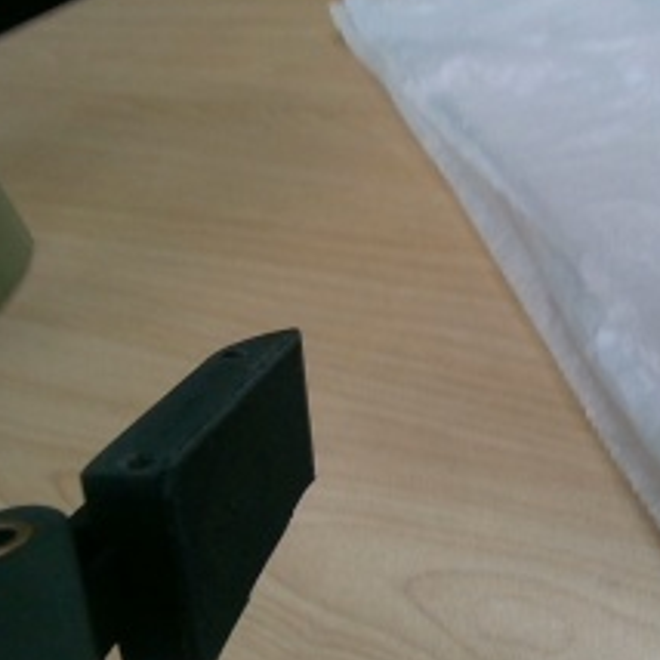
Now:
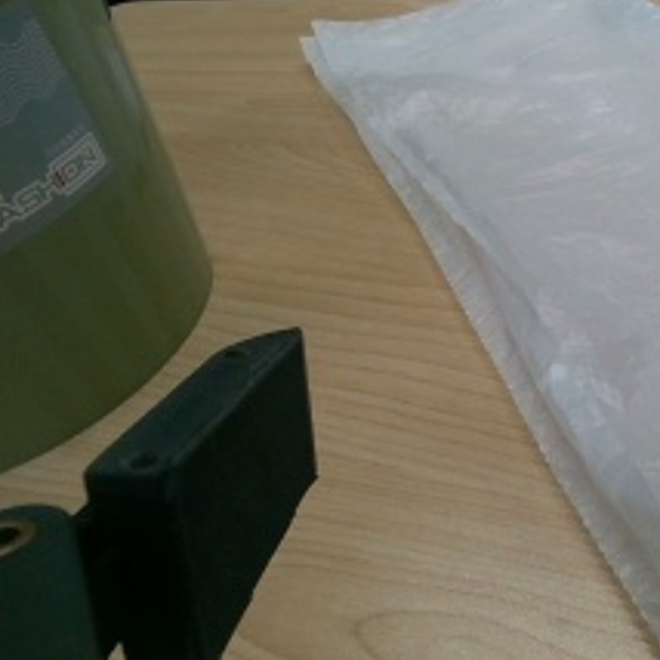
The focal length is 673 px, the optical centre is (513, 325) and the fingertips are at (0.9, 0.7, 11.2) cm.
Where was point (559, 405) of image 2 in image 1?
[608, 371]
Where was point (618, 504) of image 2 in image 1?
out of view
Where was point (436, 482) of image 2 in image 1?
[481, 446]
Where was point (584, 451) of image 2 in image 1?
[634, 417]
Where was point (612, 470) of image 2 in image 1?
out of view
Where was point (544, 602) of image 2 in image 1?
[593, 565]
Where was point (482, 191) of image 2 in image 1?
[521, 159]
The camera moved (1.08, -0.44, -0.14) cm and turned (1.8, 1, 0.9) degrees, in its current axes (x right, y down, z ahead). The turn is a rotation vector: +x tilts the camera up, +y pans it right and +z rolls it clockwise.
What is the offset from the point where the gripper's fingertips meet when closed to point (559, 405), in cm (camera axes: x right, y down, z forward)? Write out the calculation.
Match in image 1: (608, 371)
Lens distortion: small
With the camera's turn undone = (608, 371) rotated by (-1.8, -1, -0.9) degrees = (597, 391)
Shift in x = 597 - 559 = 38 px
Pixels from centre = 597 - 513 = 84 px
Depth = (focal length × move right - pixels from centre × move ahead) / shift = (673 × 1.08 - 84 × (-0.14)) / 38 = (726.84 - (-11.76)) / 38 = 738.6 / 38 = 19.4 cm
Right of the camera = (x - centre x) × depth / focal length = (559 - 513) × 19.4 / 673 = 1.3 cm
Down from the camera = (y - centre y) × depth / focal length = (405 - 325) × 19.4 / 673 = 2.3 cm
Offset = (right, down, depth) - fingertips = (1.3, 2.3, 19.4) - (0.9, 0.7, 11.2) = (0.4, 1.6, 8.2) cm
Would the fingertips close on that exact spot? no
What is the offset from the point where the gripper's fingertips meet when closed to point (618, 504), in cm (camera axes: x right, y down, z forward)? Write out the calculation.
Match in image 1: out of view, so can't triangulate
Depth by eye ≈ 17.3 cm
Right of the camera = (x - centre x) × depth / focal length = (618 - 513) × 17.3 / 673 = 2.7 cm
Down from the camera = (y - centre y) × depth / focal length = (504 - 325) × 17.3 / 673 = 4.6 cm
Offset = (right, down, depth) - fingertips = (2.7, 4.6, 17.3) - (0.9, 0.7, 11.2) = (1.8, 3.9, 6.1) cm
Would the fingertips close on that exact spot? no
